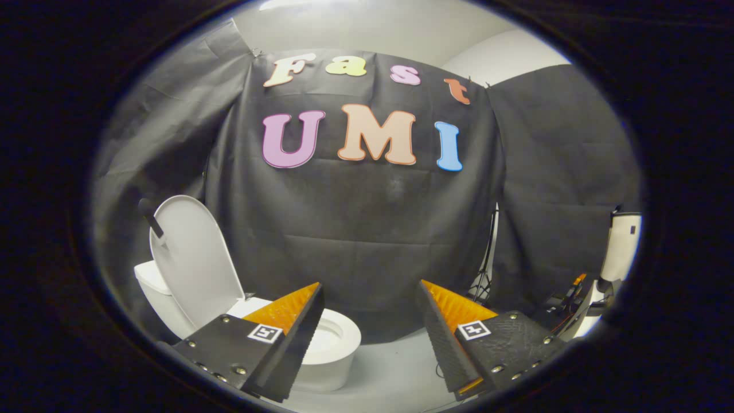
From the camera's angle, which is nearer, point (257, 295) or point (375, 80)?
point (257, 295)

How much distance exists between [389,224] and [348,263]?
0.26 meters

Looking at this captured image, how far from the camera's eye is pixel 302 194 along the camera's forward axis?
758 mm

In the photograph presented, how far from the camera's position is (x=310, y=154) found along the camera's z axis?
75.4 centimetres

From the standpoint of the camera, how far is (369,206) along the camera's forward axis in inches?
31.25

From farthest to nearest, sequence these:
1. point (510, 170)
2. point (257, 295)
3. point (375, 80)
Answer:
point (510, 170), point (375, 80), point (257, 295)

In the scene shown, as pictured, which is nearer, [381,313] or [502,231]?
[381,313]

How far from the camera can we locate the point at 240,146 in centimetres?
71.3

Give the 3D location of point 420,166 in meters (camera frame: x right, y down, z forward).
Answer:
(0.229, -0.254, 0.834)

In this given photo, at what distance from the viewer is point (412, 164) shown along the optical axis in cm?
82.5

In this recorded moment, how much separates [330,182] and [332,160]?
0.11 m

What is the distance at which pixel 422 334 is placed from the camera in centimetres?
84.6

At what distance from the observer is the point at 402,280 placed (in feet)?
2.63

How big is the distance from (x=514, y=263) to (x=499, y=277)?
133mm

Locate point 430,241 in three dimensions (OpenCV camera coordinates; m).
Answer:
(0.271, 0.142, 0.820)

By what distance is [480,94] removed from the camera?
37.72 inches

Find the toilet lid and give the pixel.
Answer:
[191, 261]

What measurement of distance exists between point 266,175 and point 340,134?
0.40 meters
